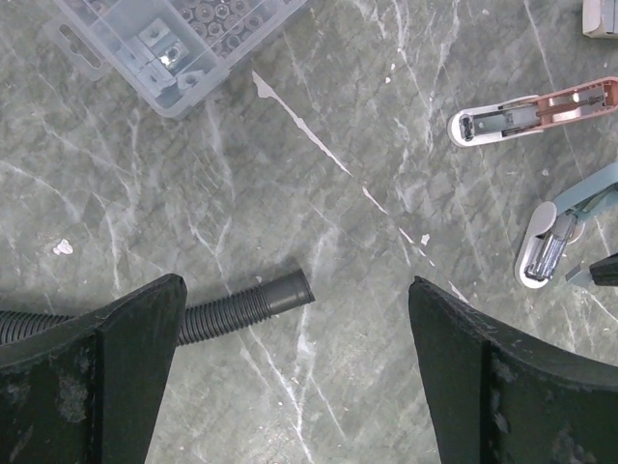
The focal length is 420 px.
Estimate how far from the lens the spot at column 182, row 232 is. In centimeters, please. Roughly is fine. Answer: 30 cm
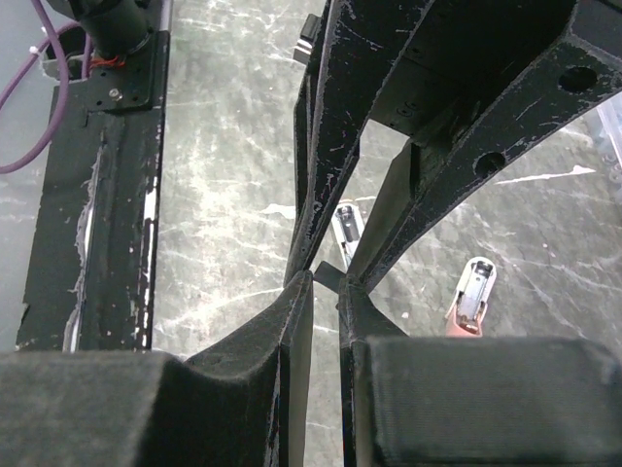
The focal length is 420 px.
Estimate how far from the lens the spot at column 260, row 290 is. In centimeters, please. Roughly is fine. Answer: 39 cm
